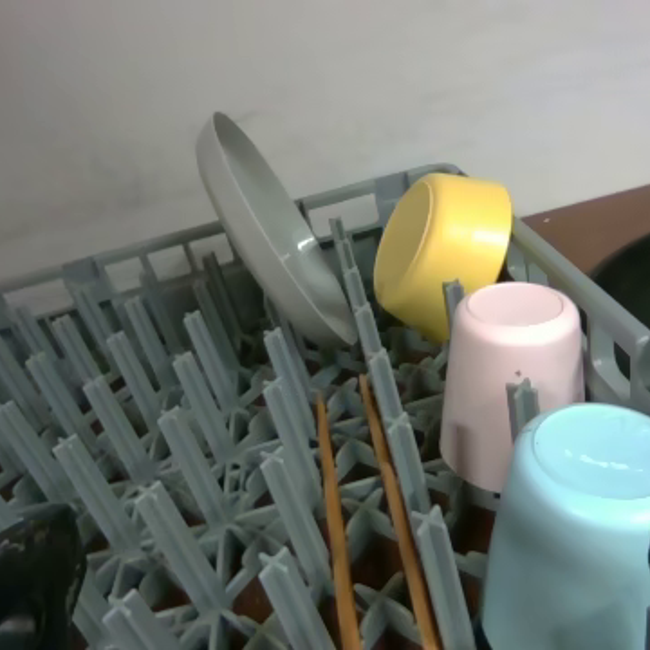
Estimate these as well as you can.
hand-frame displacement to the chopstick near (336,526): left by 1.7 cm, down by 14.5 cm, forward by 14.7 cm
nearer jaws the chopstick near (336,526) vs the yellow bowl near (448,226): the chopstick
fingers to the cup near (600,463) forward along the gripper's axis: 7.3 cm
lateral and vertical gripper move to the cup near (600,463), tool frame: right by 7.2 cm, down by 4.5 cm
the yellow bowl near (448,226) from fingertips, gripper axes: right by 4.7 cm, down by 3.0 cm, forward by 27.4 cm
